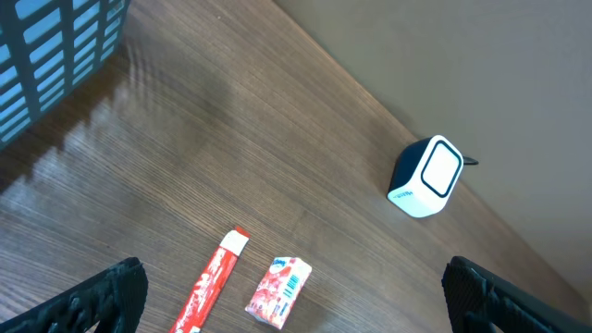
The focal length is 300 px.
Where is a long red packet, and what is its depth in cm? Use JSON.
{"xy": [213, 278], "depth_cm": 33.2}
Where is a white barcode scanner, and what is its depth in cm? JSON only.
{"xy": [428, 166], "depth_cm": 49.1}
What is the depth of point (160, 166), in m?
0.341
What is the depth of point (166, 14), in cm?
39.5
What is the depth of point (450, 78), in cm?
49.4
